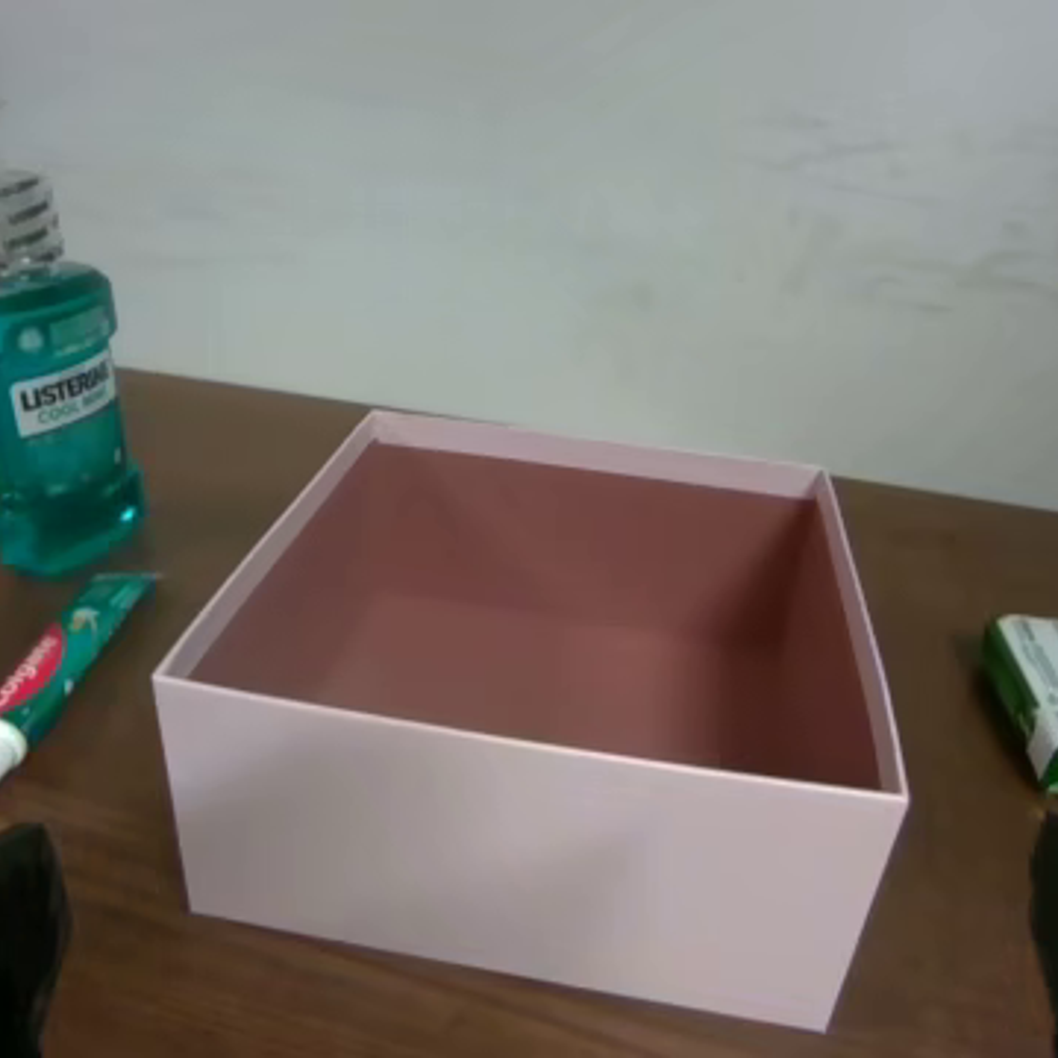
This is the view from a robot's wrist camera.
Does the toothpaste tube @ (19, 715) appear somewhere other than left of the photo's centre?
no

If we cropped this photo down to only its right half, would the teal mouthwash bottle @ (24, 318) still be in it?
no

